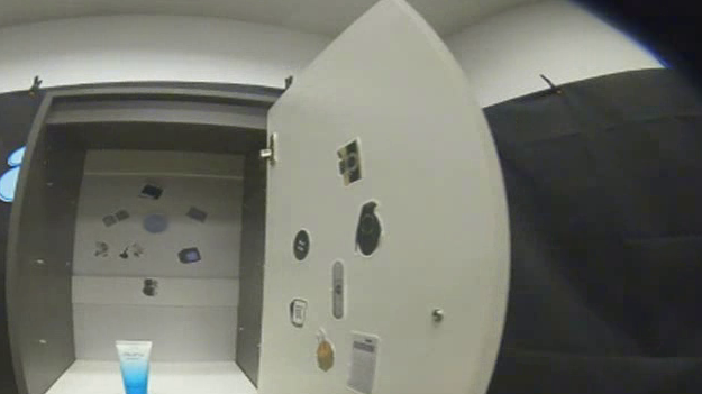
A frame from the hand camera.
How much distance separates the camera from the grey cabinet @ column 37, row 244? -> 17 in
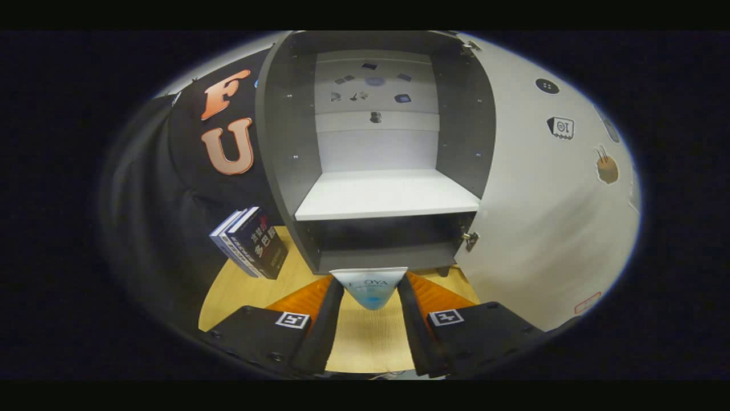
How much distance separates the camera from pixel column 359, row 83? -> 17 in
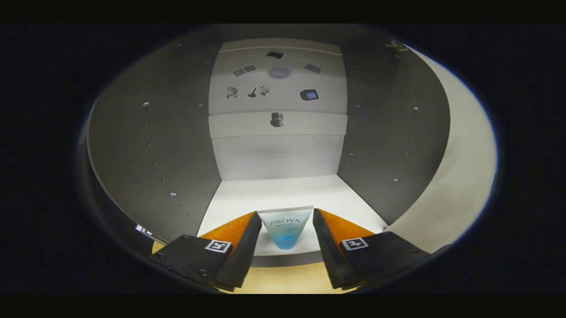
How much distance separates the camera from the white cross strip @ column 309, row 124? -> 15 in
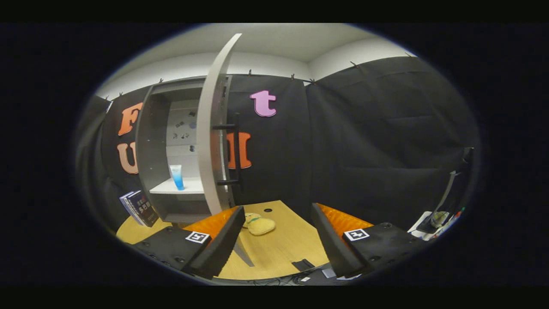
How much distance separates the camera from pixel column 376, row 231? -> 3 in
